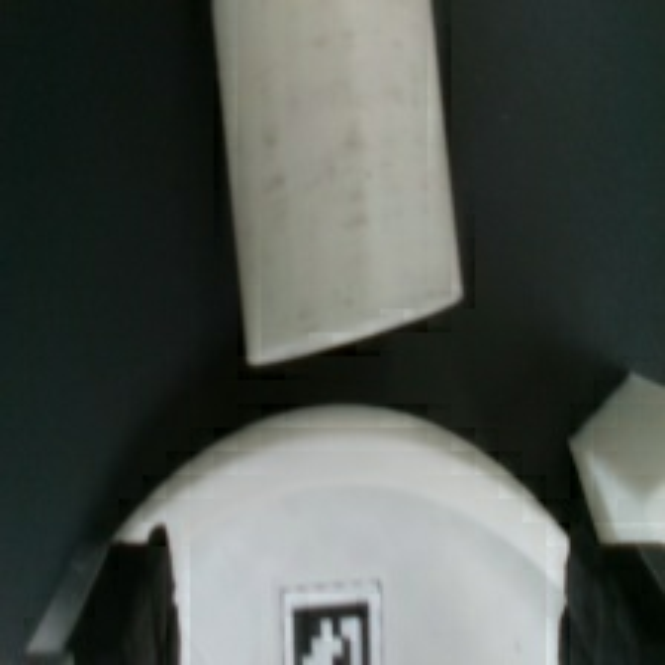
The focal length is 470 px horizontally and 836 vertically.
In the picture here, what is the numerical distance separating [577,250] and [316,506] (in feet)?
0.255

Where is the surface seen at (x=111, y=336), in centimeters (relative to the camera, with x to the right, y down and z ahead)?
(-5.6, 0.1, 11.7)

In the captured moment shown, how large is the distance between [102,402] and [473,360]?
0.312 ft

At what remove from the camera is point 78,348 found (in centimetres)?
11.7

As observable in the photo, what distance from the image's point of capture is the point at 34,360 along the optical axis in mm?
116

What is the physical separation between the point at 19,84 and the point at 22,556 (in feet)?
0.216

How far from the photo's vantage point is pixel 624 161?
12.2cm

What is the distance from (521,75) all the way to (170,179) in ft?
0.291

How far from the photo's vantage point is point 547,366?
12.5 cm

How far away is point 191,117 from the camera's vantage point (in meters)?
0.115

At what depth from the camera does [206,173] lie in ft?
0.380

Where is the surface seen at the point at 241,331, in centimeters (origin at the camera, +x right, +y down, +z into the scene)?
(-2.4, 0.1, 11.9)

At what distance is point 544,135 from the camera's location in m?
0.121

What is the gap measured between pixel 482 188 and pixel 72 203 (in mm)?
101

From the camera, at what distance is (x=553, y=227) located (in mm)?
122

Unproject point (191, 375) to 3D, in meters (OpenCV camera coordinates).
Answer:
(-0.037, 0.007, 0.119)

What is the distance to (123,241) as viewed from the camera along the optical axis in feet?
0.378

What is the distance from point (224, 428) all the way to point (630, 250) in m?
0.110
